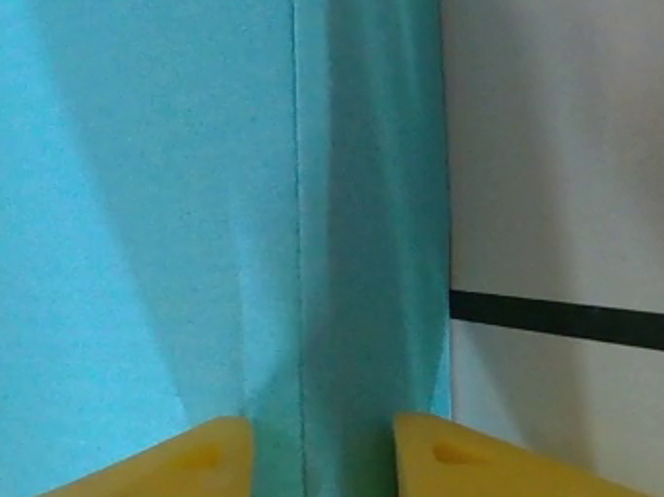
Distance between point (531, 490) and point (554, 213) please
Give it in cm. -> About 3.5 centimetres.
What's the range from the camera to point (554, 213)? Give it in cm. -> 9.4 centimetres.
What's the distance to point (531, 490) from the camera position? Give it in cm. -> 7.4 centimetres from the camera.
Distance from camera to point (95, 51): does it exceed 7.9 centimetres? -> Yes.
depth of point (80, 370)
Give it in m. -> Point (80, 370) sits about 0.119 metres away.
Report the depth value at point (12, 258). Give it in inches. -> It's about 5.2 inches away.
